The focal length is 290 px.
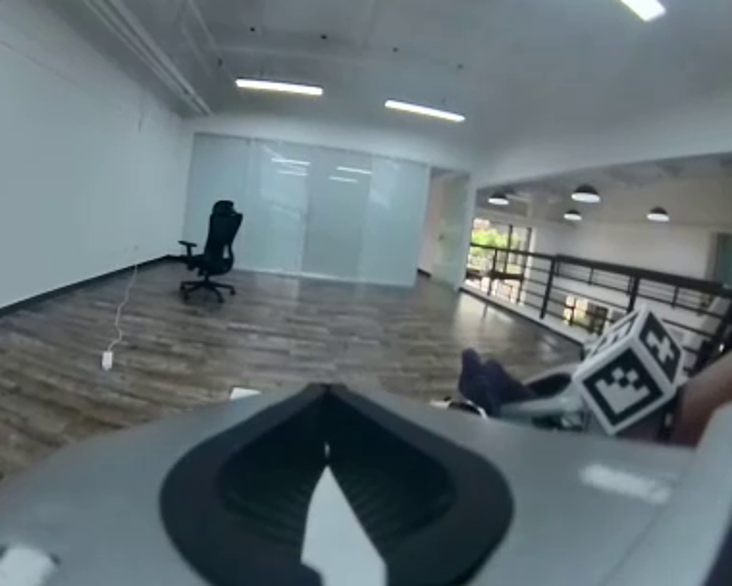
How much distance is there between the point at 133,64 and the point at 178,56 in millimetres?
732

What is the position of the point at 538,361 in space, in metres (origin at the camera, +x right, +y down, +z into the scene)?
(1.593, 0.656, 2.588)

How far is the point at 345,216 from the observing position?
4.533 m

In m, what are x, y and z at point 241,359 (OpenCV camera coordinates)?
(-0.836, 0.477, 1.885)

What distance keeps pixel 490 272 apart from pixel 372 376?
3.518 m

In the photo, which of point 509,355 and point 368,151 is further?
point 368,151

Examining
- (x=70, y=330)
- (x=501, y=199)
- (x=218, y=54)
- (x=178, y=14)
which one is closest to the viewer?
(x=70, y=330)

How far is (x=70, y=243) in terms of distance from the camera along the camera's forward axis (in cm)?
188.4

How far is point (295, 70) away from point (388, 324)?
3900 millimetres

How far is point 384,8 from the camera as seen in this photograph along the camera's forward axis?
7.633 feet

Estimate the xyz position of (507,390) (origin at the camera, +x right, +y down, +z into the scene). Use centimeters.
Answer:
(16.3, 11.4, 32.7)

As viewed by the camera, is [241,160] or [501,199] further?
[501,199]

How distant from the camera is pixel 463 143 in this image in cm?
468.0

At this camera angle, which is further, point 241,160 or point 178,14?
point 241,160

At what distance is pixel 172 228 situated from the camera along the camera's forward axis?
3851 millimetres

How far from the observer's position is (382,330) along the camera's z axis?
2881mm

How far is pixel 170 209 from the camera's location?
368.2cm

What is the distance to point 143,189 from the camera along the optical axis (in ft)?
9.549

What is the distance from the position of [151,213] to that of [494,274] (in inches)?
206.50

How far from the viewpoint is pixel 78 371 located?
1.199 m

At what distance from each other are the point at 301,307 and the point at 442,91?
404.4 cm

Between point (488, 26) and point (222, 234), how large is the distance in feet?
12.376

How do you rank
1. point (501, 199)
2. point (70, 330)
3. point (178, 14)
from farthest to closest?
point (501, 199) → point (178, 14) → point (70, 330)
